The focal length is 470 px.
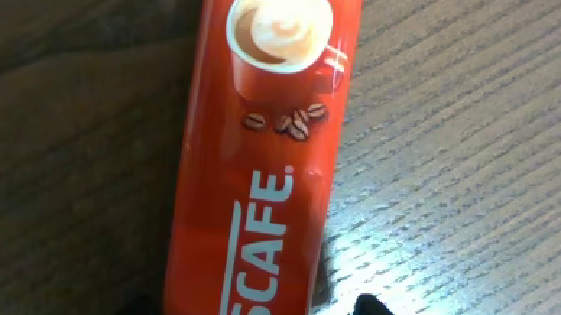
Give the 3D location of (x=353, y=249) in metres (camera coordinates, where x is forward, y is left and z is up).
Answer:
(0.105, -0.016, -0.020)

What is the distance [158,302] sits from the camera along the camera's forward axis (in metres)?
0.096

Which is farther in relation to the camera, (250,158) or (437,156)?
(437,156)

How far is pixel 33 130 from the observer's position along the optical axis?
85 mm

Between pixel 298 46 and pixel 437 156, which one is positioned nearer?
pixel 298 46

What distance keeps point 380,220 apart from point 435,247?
1.6 cm

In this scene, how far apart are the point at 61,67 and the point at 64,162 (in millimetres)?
18

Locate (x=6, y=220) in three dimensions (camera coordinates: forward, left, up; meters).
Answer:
(0.087, 0.052, -0.012)

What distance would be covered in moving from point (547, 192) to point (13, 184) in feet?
0.385

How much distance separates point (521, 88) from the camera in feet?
0.356

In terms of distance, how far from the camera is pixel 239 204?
0.082m

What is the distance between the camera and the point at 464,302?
0.114 metres

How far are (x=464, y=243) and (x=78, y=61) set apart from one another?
93 millimetres

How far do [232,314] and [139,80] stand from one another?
47 millimetres

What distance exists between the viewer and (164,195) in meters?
0.093

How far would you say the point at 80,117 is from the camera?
0.087m

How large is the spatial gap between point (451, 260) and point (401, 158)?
0.028 m

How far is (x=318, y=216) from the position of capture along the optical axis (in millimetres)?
86

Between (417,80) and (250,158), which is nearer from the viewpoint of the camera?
(250,158)

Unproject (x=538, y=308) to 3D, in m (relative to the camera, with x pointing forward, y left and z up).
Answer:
(0.120, -0.064, -0.037)

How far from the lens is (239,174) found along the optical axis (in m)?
0.081
